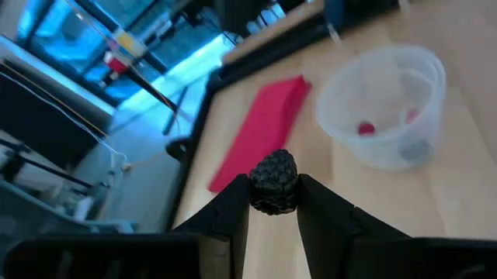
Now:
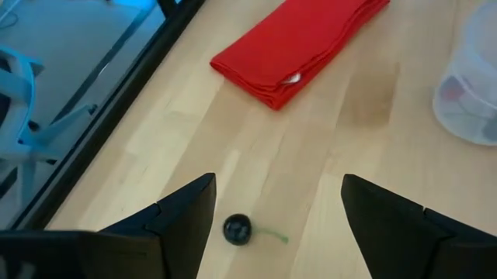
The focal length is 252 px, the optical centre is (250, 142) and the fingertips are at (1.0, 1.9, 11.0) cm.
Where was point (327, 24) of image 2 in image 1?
[270, 123]
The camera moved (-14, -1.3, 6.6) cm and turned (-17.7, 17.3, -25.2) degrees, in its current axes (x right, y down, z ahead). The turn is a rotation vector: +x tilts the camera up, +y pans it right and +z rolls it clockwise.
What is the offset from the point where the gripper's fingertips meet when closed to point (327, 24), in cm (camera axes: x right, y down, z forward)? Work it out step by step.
In image 1: (270, 123)
Lens distortion: small
Corrected for the turn = (270, 123) rotated by (17.7, -17.3, 25.2) degrees = (219, 35)
Parallax in x = 219 − 327 = -108 px
Pixels from centre = 219 − 250 = -31 px
Depth = (focal length × move right − pixels from centre × move ahead) / parallax = (252 × (-14) − (-31) × 6.6) / (-108) = (-3528 − (-204.6)) / (-108) = -3323.4 / (-108) = 30.8 cm
Right of the camera = (x − centre x) × depth / focal length = (327 − 250) × 30.8 / 252 = 9.4 cm
Down from the camera = (y − centre y) × depth / focal length = (24 − 142) × 30.8 / 252 = -14.4 cm
From the fingertips = (right, down, depth) − fingertips = (9.4, -14.4, 30.8) − (1.0, 1.9, 11.0) = (8.4, -16.3, 19.8) cm
If I closed now, would that point be between the fingertips? no
